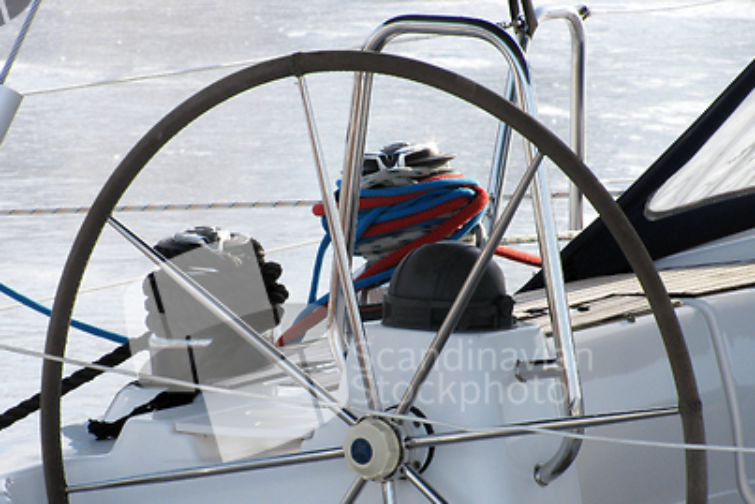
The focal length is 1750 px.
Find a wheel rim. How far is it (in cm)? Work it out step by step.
Position in the image: (480, 102)
Edges: (87, 220), (694, 377)
Size in the image = sqrt((694 - 87)**2 + (377 - 220)**2) = 627 px
Actual size ~ 81.5 cm
Depth = focal length * actual size / size in the image = 1750 * 81.5 / 627 = 227.5 cm
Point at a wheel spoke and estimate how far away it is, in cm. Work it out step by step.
Position in the image: (467, 289)
Edges: (399, 413), (540, 154)
Size in the image = sqrt((540 - 399)**2 + (413 - 154)**2) = 295 px
Actual size ~ 40.2 cm
Depth = focal length * actual size / size in the image = 1750 * 40.2 / 295 = 238.5 cm
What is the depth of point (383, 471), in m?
2.41
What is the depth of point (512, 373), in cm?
252.4
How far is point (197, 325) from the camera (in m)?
2.97
